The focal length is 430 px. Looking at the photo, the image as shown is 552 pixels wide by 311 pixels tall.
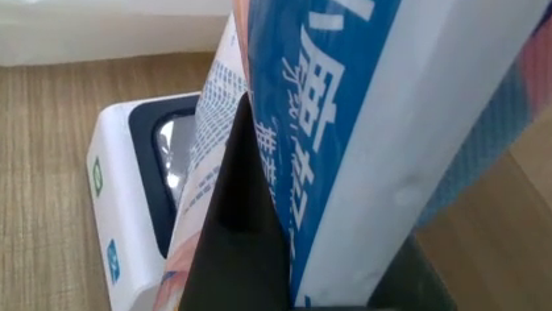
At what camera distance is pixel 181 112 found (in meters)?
0.210

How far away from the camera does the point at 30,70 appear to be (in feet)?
0.816

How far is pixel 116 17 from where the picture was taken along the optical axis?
243 mm

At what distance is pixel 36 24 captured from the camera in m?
0.227

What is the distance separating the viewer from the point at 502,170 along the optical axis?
0.980 ft

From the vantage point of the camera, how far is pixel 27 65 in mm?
249

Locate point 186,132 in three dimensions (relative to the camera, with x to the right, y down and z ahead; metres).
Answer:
(-0.043, -0.011, 0.205)

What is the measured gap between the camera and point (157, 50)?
27.7cm

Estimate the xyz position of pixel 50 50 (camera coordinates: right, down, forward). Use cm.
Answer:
(-13.6, -6.3, 24.7)

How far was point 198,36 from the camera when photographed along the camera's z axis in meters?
0.276

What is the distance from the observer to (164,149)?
196 millimetres

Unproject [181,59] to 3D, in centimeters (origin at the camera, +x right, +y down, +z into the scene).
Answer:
(-6.7, -6.8, 29.7)
